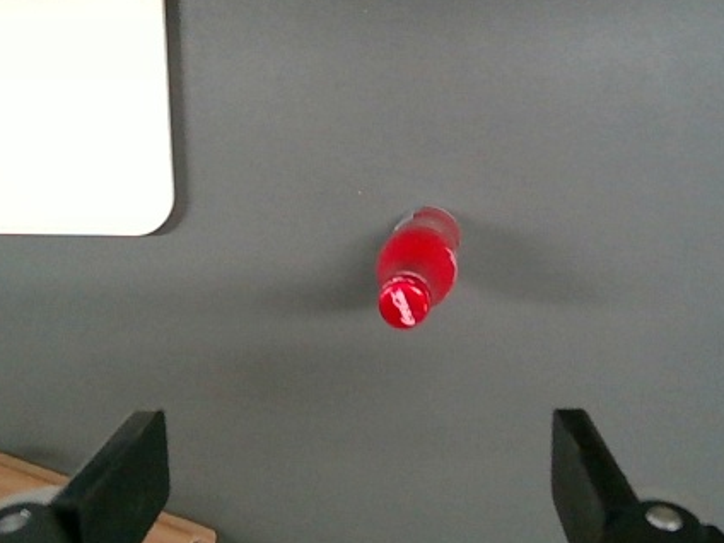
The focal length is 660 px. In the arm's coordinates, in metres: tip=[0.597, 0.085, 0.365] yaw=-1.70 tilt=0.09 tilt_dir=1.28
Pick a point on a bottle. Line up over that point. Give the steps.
Bottle: pixel (417, 263)
Where the gripper would land: (423, 218)
Gap right in the picture ~ 0.001 m
Gap up in the picture ~ -0.012 m
Picture right, in the arm's axes = (cos(yaw), sin(yaw)) = (cos(-1.70), sin(-1.70)) = (-0.129, -0.992)
Picture up, in the arm's axes = (-sin(yaw), cos(yaw)) = (0.992, -0.129)
Move = gap right * picture right + gap up * picture up = 0.001 * (-0.129, -0.992) + (-0.012) * (0.992, -0.129) = (-0.012, 0.001) m
Target = tip + move = (0.597, 0.085) + (-0.012, 0.001) = (0.585, 0.086) m
Length of the move = sqrt((-0.012)**2 + 0.001**2) = 0.012 m
Lined up before moving (within 0.02 m)? 0.012 < 0.02, so yes
